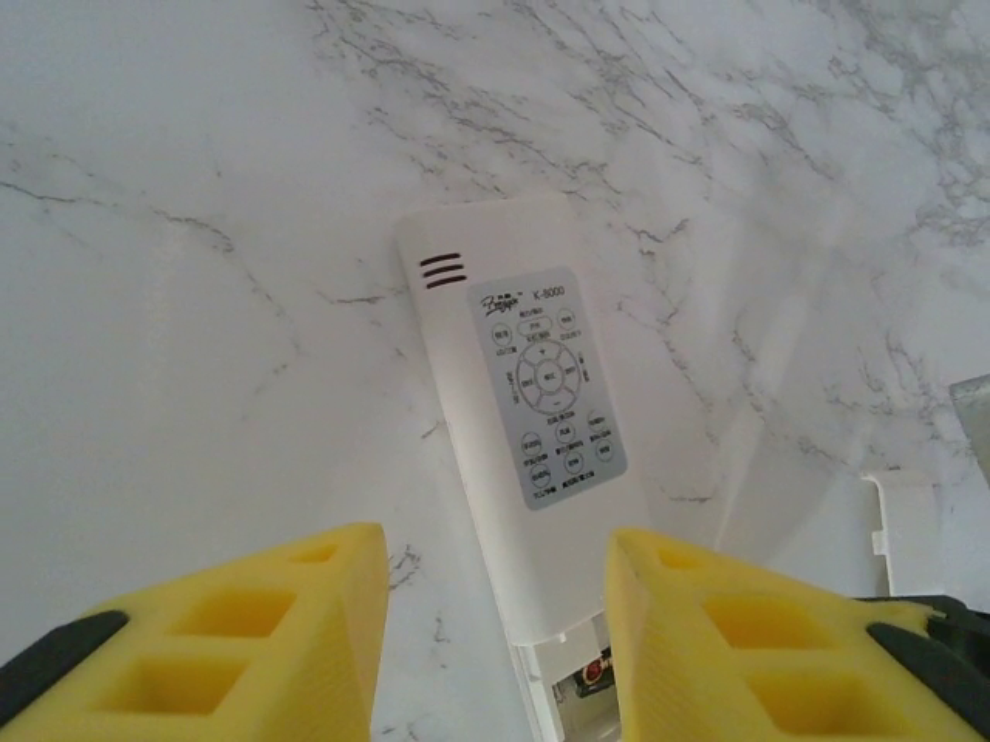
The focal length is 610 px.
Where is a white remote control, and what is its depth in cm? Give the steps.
Position in the image: (520, 377)
Endpoints: (465, 488), (626, 448)
Span in the image = sqrt((626 - 465)**2 + (488 - 448)**2) = 166 px
True span ~ 4.7 cm
Distance from the camera = focal length * true span / span in the image = 610 * 4.7 / 166 = 17.3 cm
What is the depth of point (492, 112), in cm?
19.2
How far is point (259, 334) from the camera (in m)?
0.149
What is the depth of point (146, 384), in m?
0.136
